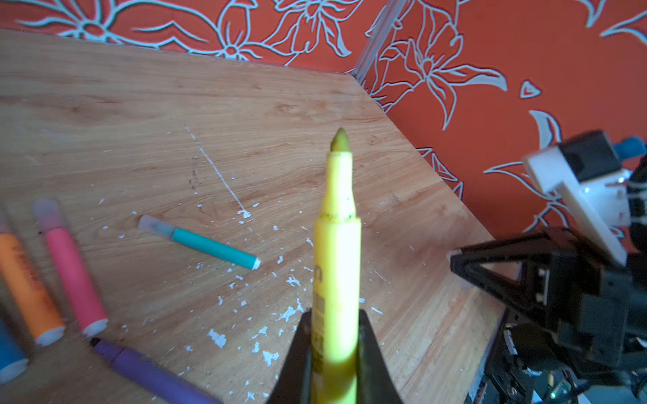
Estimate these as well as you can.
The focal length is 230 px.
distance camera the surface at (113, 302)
0.207 m
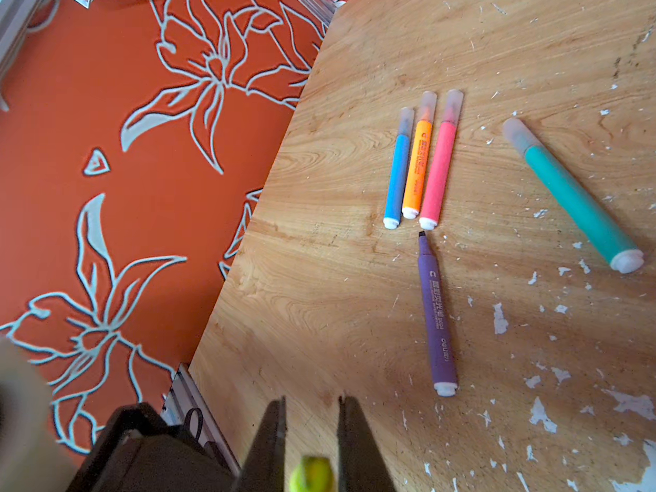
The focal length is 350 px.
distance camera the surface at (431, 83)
0.386 m
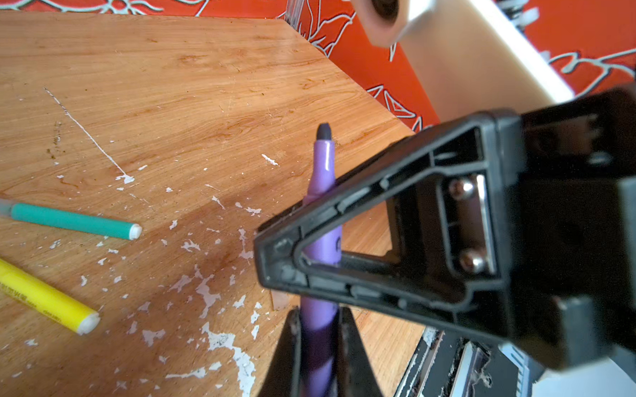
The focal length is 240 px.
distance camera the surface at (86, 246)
0.224 m
